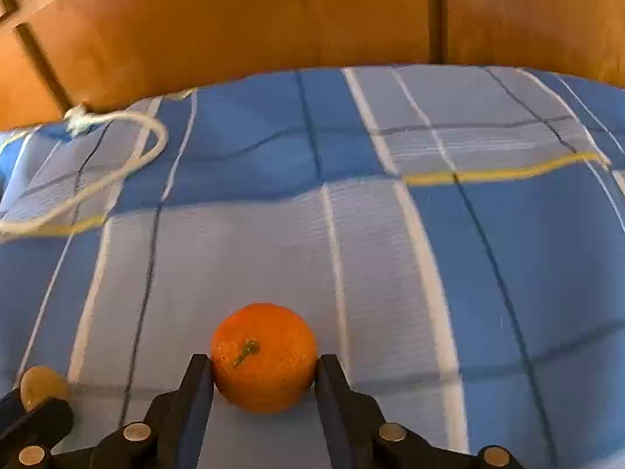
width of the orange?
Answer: 35 millimeters
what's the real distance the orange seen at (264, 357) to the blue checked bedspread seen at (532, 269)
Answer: 128 millimeters
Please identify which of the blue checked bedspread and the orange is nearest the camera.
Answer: the orange
